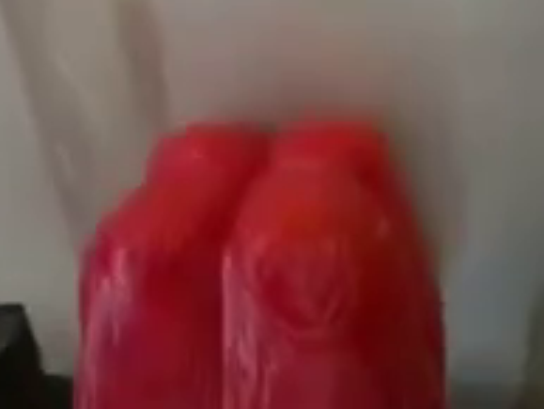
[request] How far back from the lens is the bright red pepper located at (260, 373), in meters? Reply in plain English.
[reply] The distance from the camera to the bright red pepper located at (260, 373) is 0.122 m.
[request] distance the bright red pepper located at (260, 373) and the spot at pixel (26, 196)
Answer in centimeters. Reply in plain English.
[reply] The Euclidean distance from the bright red pepper located at (260, 373) to the spot at pixel (26, 196) measures 8.5 cm.
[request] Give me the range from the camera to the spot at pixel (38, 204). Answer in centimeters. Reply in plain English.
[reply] The distance between the lens and the spot at pixel (38, 204) is 18.8 cm.
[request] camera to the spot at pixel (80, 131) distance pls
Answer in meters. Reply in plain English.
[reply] The spot at pixel (80, 131) sits 0.175 m from the camera.
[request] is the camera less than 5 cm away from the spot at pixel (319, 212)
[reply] no
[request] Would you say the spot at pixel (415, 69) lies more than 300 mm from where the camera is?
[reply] no
